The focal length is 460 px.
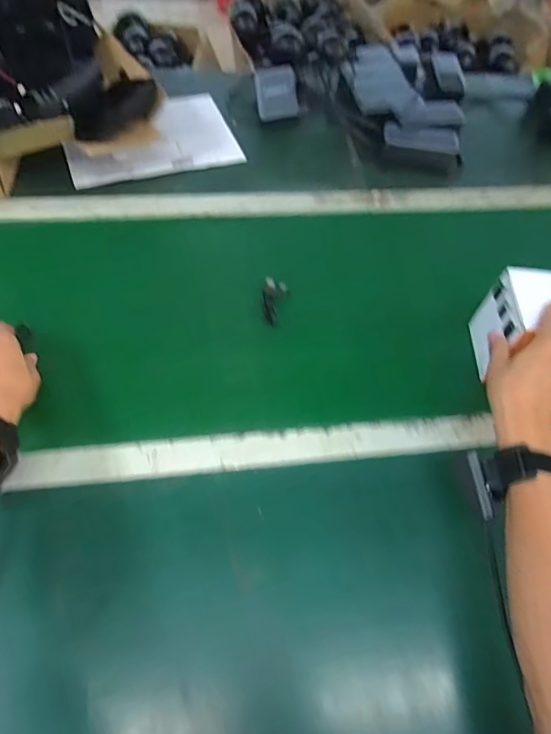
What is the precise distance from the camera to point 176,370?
23.76 inches

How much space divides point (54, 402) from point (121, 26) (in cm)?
183.9

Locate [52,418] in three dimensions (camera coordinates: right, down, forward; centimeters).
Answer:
(-26.8, 6.3, 54.9)

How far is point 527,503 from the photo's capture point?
1.318ft

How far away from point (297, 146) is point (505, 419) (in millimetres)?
655

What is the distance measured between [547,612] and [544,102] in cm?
98.2

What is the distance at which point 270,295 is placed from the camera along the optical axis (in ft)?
2.151

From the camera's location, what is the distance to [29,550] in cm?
45.0

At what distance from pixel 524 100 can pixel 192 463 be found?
104.5cm

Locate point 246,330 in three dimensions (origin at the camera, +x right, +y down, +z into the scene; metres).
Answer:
(-0.040, -0.049, 0.631)

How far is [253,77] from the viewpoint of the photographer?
36.66 inches

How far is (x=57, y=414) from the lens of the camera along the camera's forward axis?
1.814 ft

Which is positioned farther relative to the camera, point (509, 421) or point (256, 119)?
point (256, 119)

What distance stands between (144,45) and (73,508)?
1.866 m

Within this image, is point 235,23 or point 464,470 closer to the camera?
point 464,470

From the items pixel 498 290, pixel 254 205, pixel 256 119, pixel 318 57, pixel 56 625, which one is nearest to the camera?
pixel 56 625

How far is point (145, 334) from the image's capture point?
60.9 centimetres

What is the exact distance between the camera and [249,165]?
823 mm

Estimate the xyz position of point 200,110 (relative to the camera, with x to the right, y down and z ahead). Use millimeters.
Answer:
(-138, -466, 860)

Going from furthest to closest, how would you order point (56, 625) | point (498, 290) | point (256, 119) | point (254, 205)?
point (256, 119)
point (254, 205)
point (498, 290)
point (56, 625)

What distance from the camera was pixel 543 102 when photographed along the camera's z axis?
0.946 meters

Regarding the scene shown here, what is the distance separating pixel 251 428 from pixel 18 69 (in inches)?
24.39
